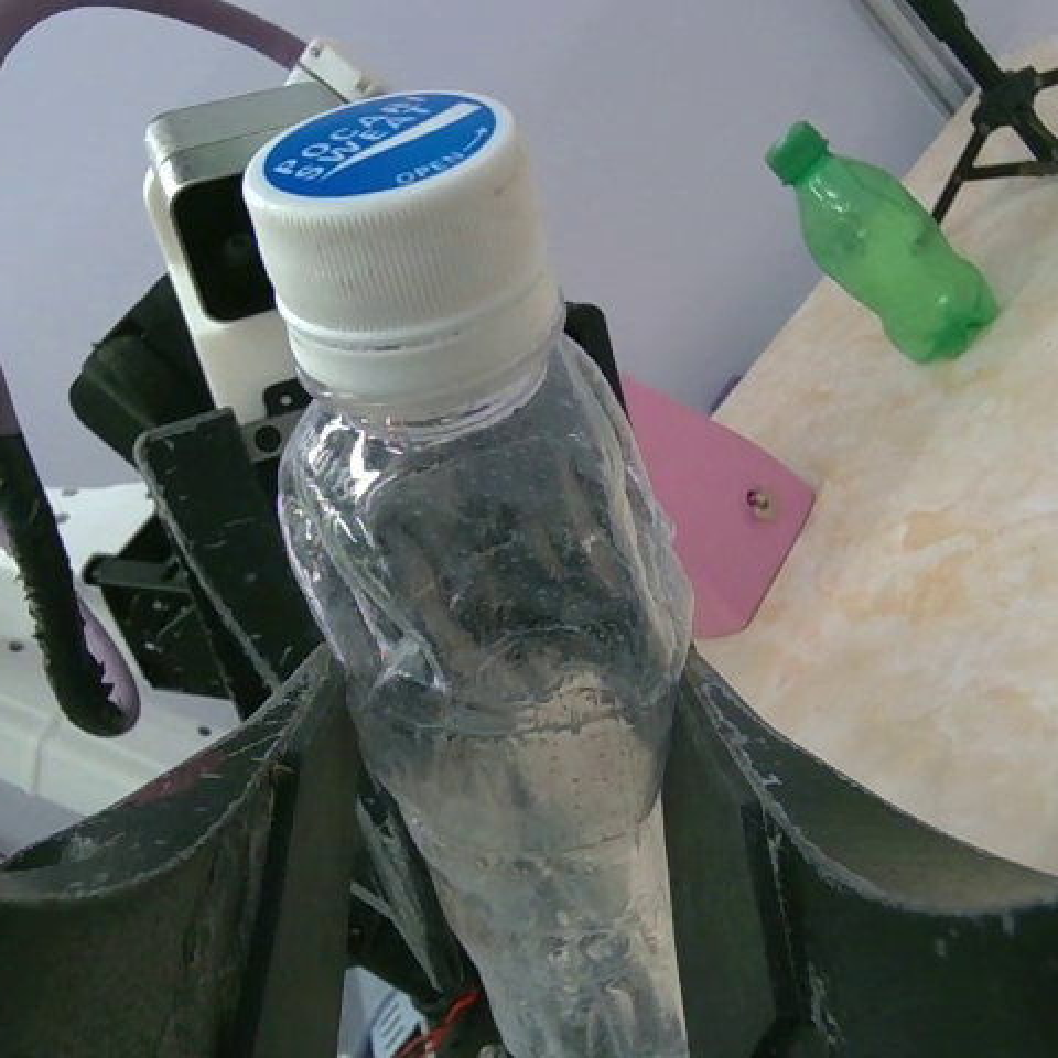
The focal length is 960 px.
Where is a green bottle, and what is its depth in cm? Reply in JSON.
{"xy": [880, 252], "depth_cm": 52.1}
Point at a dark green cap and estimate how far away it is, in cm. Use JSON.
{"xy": [796, 153], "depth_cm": 51.3}
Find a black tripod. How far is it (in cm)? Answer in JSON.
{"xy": [1010, 87], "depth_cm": 56.0}
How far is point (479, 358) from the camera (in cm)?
9.7
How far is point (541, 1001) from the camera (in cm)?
14.9
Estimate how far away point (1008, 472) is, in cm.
45.2
